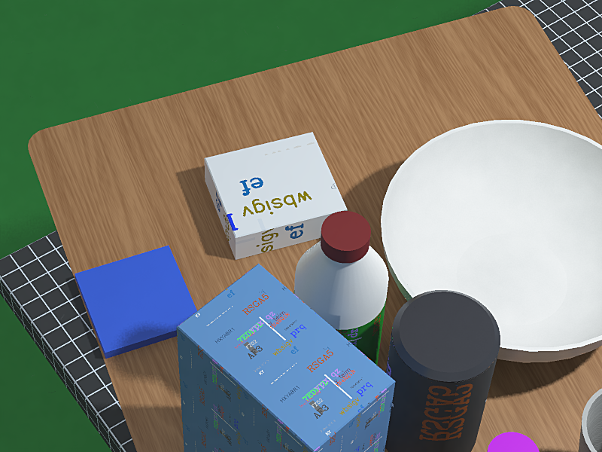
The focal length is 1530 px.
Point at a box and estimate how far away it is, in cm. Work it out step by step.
Position in the image: (272, 193)
Opposite edges: (216, 209), (333, 179)
Size in the image = √((333 − 216)² + (209 − 179)²) = 121 px
Physical size ≈ 8.8 cm
Depth = focal length × physical size ÷ size in the image = 1530 × 8.8 ÷ 121 = 111.3 cm
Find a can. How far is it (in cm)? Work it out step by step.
Position in the image: (440, 371)
Opposite edges: (387, 366), (490, 381)
Size in the image = √((490 − 387)² + (381 − 366)²) = 104 px
Physical size ≈ 6.4 cm
Depth = focal length × physical size ÷ size in the image = 1530 × 6.4 ÷ 104 = 94.2 cm
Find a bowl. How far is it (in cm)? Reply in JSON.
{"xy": [506, 231], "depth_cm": 111.7}
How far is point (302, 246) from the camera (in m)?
1.11
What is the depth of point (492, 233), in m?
1.11
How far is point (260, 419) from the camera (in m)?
0.85
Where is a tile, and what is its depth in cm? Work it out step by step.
Position in the image: (135, 300)
Opposite edges: (89, 316), (186, 285)
Size in the image = √((186 − 89)² + (316 − 285)²) = 102 px
Physical size ≈ 7.1 cm
Depth = focal length × physical size ÷ size in the image = 1530 × 7.1 ÷ 102 = 106.5 cm
